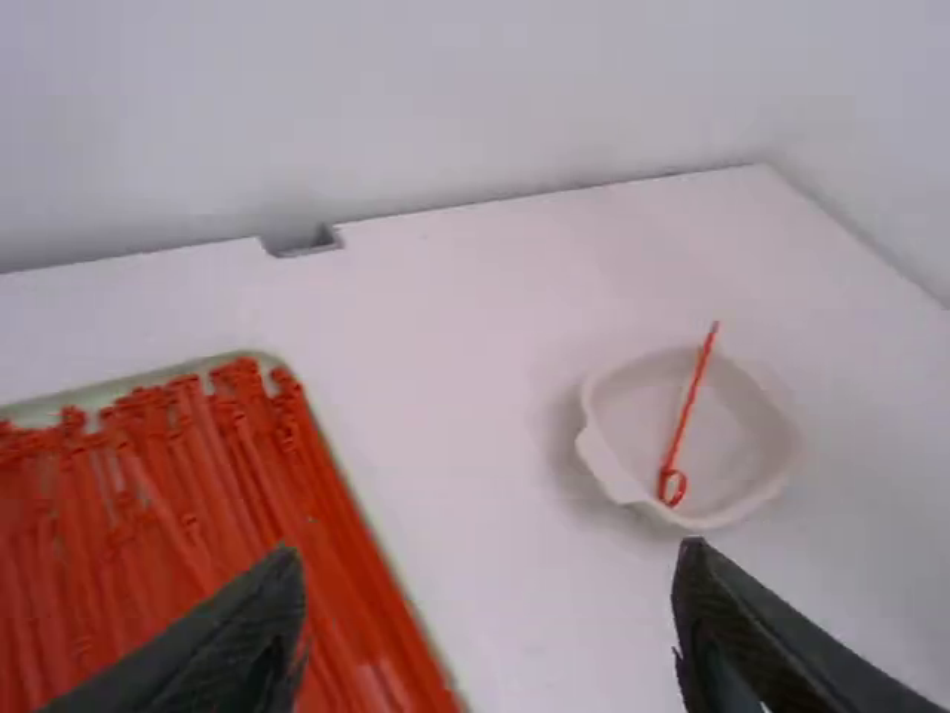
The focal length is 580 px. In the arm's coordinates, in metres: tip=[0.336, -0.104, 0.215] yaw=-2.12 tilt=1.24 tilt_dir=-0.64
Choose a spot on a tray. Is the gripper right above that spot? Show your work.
Tray: at (336, 447)
Where the gripper would land: below the image
Gap right in the image ~ -0.039 m
Gap up in the image ~ 0.184 m
Image right, in the arm's axes = (cos(yaw), sin(yaw)) = (cos(-2.12), sin(-2.12)) = (-0.522, -0.853)
Image up, in the arm's axes = (-sin(yaw), cos(yaw)) = (0.853, -0.522)
Move = gap right * image right + gap up * image up = -0.039 * (-0.522, -0.853) + 0.184 * (0.853, -0.522) = (0.177, -0.063) m
Goal = tip + move = (0.336, -0.104) + (0.177, -0.063) = (0.513, -0.167) m
Distance to move = sqrt(0.177**2 + (-0.063)**2) = 0.188 m
Lined up (within 0.02 m)? 0.188 >= 0.02, so no
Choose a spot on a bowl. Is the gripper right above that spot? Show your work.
Bowl: at (607, 459)
Where the gripper would land: below the image
Gap right in the image ~ 0.141 m
Gap up in the image ~ 0.186 m
Image right, in the arm's axes = (cos(yaw), sin(yaw)) = (cos(-2.12), sin(-2.12)) = (-0.522, -0.853)
Image up, in the arm's axes = (-sin(yaw), cos(yaw)) = (0.853, -0.522)
Move = gap right * image right + gap up * image up = 0.141 * (-0.522, -0.853) + 0.186 * (0.853, -0.522) = (0.085, -0.217) m
Goal = tip + move = (0.336, -0.104) + (0.085, -0.217) = (0.421, -0.321) m
Distance to move = sqrt(0.085**2 + (-0.217)**2) = 0.233 m
Lined up (within 0.02 m)? 0.233 >= 0.02, so no
